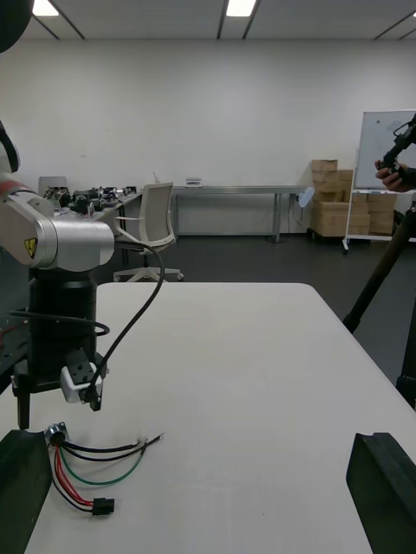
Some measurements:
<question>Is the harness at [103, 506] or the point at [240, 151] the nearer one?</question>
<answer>The harness at [103, 506], it seems.</answer>
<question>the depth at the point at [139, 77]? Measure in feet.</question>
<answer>I'd say 15 feet.</answer>
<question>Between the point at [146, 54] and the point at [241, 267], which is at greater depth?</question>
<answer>The point at [146, 54] lies farther out.</answer>
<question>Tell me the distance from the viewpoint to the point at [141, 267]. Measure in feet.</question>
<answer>It's roughly 13 feet from the lens.</answer>
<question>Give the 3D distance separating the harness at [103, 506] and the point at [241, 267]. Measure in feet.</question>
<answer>Roughly 12 feet in a straight line.</answer>
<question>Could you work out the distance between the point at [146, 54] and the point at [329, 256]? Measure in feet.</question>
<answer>12 feet</answer>
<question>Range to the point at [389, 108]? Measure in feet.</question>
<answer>The camera is 16 feet from the point at [389, 108].</answer>
